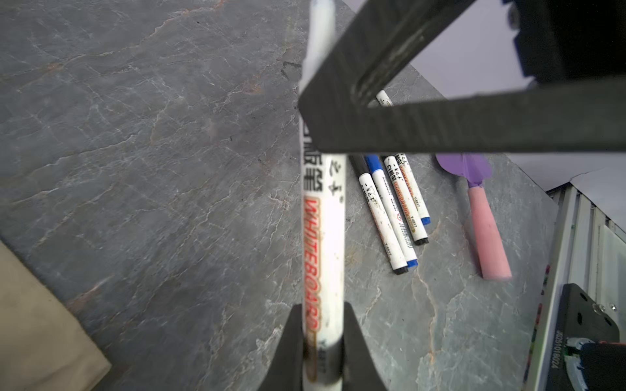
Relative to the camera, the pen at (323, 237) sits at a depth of 6.4 cm.
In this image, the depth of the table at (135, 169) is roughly 18.7 cm.
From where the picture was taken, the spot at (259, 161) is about 22.6 cm away.
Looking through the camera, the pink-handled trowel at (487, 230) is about 24.8 cm away.
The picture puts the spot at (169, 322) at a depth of 15.0 cm.
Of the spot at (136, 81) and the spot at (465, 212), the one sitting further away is the spot at (465, 212).
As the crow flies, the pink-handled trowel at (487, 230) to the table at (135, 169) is 35.6 cm.
